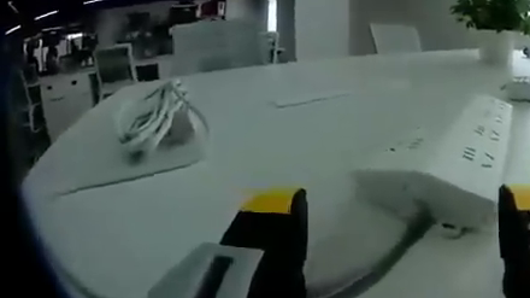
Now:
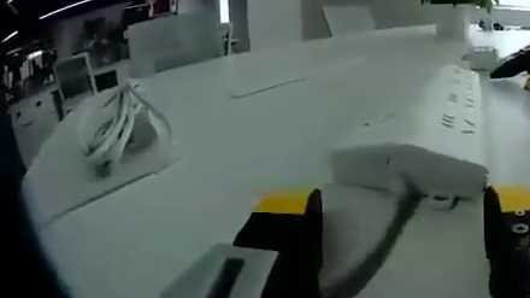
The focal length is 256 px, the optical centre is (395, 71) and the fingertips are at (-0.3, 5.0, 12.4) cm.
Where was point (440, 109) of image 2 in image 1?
[464, 140]
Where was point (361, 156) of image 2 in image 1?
[380, 180]
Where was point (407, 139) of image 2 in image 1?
[426, 168]
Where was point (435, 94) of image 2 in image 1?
[463, 125]
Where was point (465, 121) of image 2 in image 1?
[486, 154]
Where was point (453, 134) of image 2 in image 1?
[471, 167]
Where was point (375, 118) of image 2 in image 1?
[401, 144]
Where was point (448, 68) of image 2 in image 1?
[483, 98]
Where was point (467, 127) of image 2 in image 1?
[487, 160]
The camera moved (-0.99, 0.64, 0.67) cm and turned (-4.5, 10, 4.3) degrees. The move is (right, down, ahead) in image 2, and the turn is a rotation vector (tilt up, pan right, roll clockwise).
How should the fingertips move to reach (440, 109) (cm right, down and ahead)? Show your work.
Same point in image 1: (464, 140)
Lens distortion: too large to triangulate
Depth by eye ≈ 17.0 cm
Right of the camera = (x - centre x) * depth / focal length = (440 - 395) * 17.0 / 256 = 3.0 cm
Down from the camera = (y - centre y) * depth / focal length = (109 - 71) * 17.0 / 256 = 2.5 cm
From the fingertips = (right, down, depth) - fingertips = (3.0, 2.5, 17.0) - (-0.3, 5.0, 12.4) = (3.3, -2.5, 4.6) cm
If I closed now, would that point be between the fingertips? no
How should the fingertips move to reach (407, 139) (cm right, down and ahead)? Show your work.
Same point in image 1: (426, 168)
Lens distortion: too large to triangulate
Depth by eye ≈ 13.1 cm
Right of the camera = (x - centre x) * depth / focal length = (407 - 395) * 13.1 / 256 = 0.6 cm
Down from the camera = (y - centre y) * depth / focal length = (139 - 71) * 13.1 / 256 = 3.5 cm
From the fingertips = (right, down, depth) - fingertips = (0.6, 3.5, 13.1) - (-0.3, 5.0, 12.4) = (0.9, -1.5, 0.7) cm
If I closed now, would that point be between the fingertips? maybe
